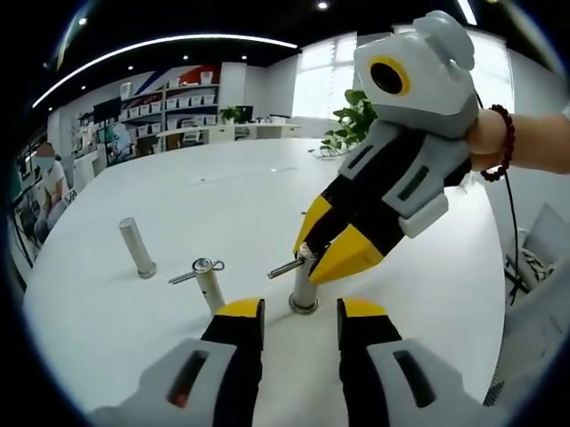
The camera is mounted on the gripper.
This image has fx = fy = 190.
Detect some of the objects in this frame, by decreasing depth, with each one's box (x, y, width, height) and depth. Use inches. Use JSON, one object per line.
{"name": "white storage bin", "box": [193, 115, 13, 11], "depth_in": 156.2}
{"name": "white storage bin", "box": [200, 71, 13, 14], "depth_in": 138.2}
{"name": "white storage bin", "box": [167, 98, 11, 12], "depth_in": 130.6}
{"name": "black monitor", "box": [236, 106, 17, 17], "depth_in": 125.5}
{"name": "white storage bin", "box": [151, 101, 10, 13], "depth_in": 122.2}
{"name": "green potted plant", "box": [220, 106, 20, 19], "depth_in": 111.2}
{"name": "white desk", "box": [157, 123, 144, 21], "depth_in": 101.6}
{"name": "green potted plant", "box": [318, 90, 59, 67], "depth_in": 25.6}

